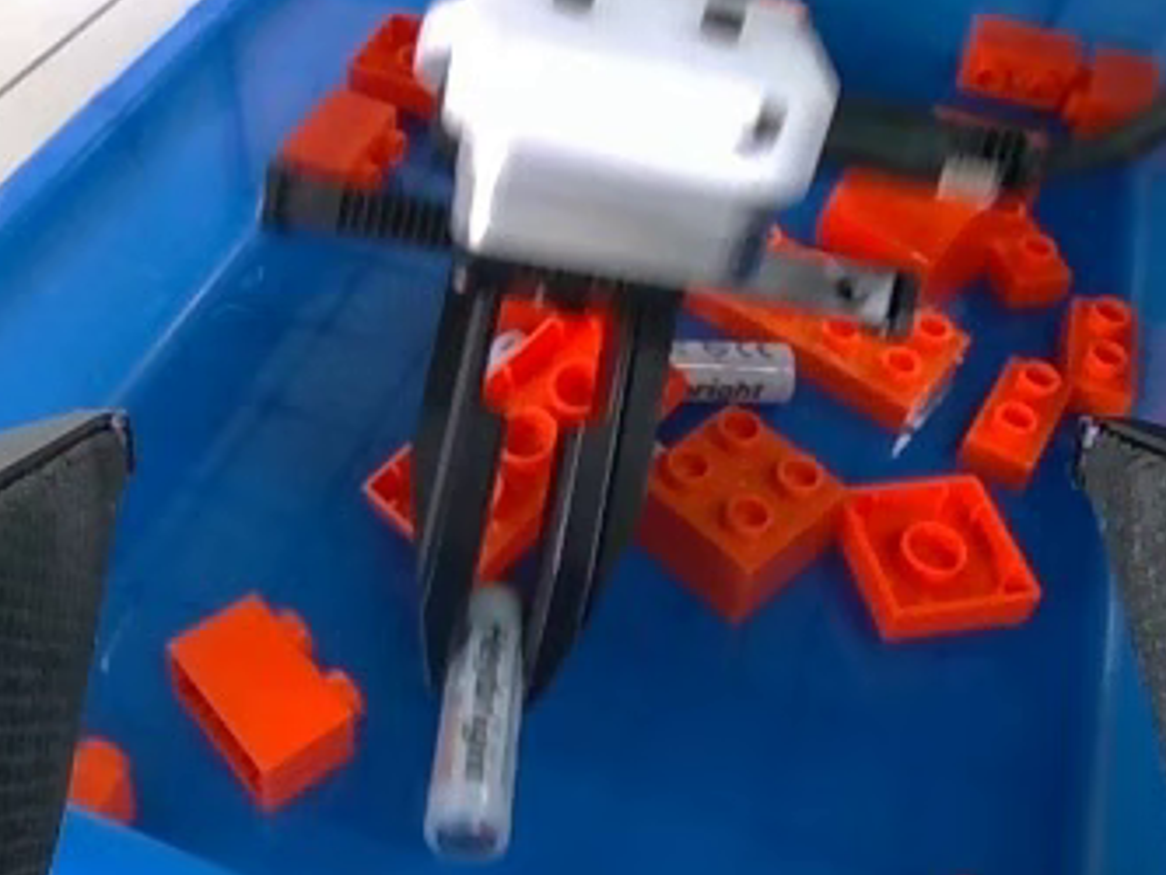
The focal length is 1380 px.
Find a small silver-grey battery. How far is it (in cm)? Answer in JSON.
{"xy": [484, 698], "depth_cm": 22.0}
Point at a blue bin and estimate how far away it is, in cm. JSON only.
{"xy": [733, 789], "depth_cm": 23.1}
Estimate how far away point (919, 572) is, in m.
0.25
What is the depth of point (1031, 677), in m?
0.25
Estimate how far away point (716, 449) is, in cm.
26.6
